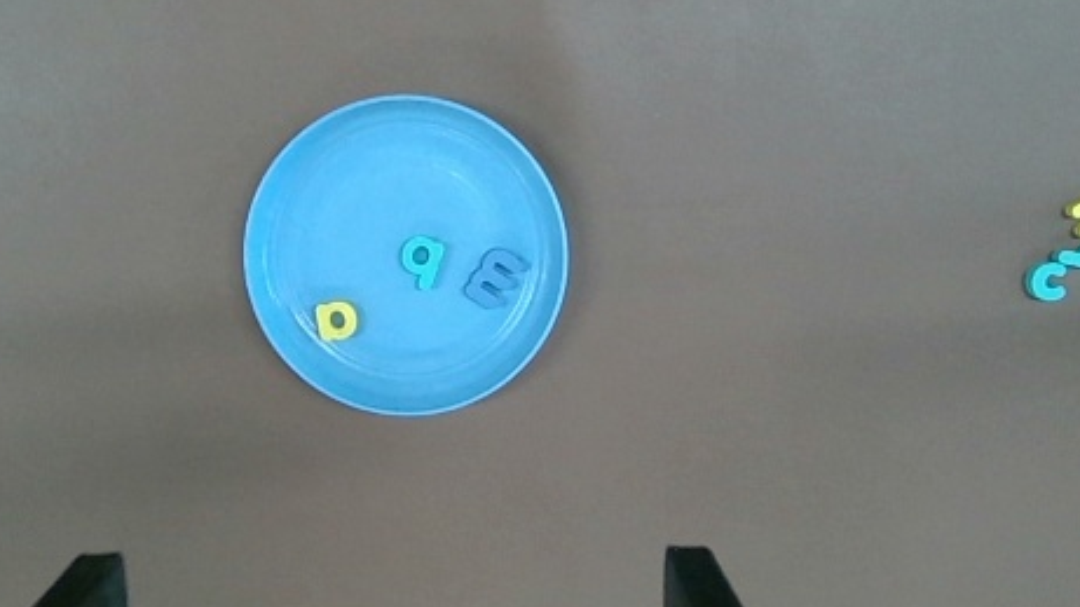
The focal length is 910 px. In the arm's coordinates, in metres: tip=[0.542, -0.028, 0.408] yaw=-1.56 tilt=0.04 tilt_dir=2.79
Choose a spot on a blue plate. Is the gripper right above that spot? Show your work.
Blue plate: pixel (406, 254)
Where the gripper would land: (451, 239)
Offset right in the picture ≈ -0.028 m
Offset up in the picture ≈ -0.009 m
Picture right, in the arm's axes = (cos(yaw), sin(yaw)) = (cos(-1.56), sin(-1.56)) = (0.011, -1.000)
Picture up, in the arm's axes = (-sin(yaw), cos(yaw)) = (1.000, 0.011)
Move = offset right * picture right + offset up * picture up = -0.028 * (0.011, -1.000) + (-0.009) * (1.000, 0.011) = (-0.009, 0.028) m
Goal = tip + move = (0.542, -0.028) + (-0.009, 0.028) = (0.533, 0.000) m
Length of the move = sqrt((-0.009)^2 + 0.028^2) = 0.029 m
Lined up (within 0.02 m)? 0.029 >= 0.02, so no
